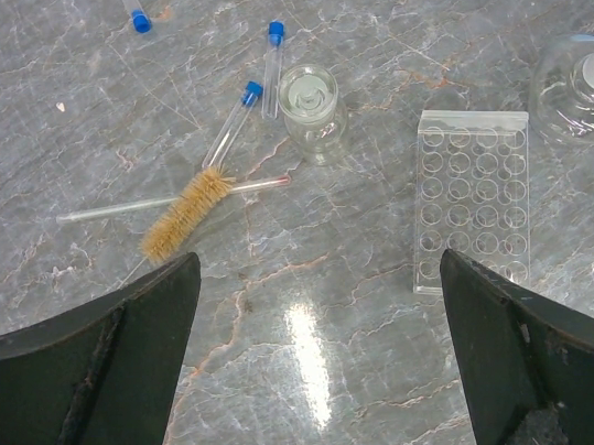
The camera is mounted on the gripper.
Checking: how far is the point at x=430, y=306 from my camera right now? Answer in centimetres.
31.9 cm
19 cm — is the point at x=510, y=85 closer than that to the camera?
No
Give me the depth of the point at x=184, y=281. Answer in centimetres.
13.7 cm
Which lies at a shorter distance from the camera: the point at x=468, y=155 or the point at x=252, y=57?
The point at x=468, y=155
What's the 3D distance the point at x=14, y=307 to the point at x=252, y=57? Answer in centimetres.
29.3 cm
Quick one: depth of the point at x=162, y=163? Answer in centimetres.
37.5 cm
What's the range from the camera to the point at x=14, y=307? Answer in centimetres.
37.8 cm
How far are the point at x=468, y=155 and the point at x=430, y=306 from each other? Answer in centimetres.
11.5 cm
